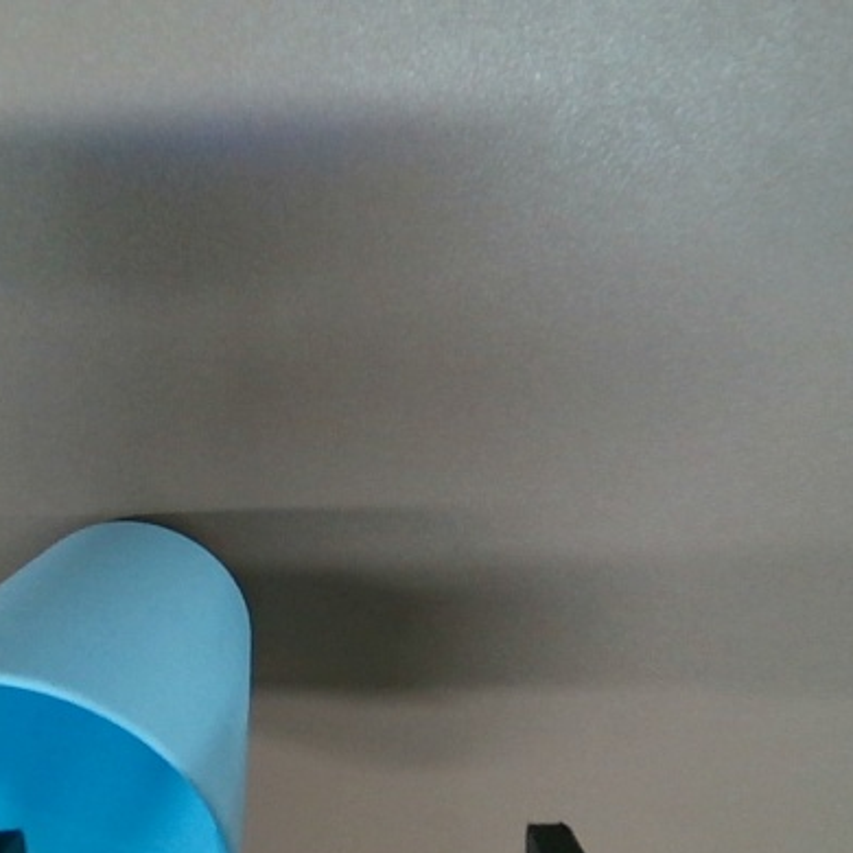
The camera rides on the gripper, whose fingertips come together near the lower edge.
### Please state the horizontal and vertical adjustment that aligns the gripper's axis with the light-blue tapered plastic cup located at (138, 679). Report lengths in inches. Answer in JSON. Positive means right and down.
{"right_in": -0.9, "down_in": -1.4}

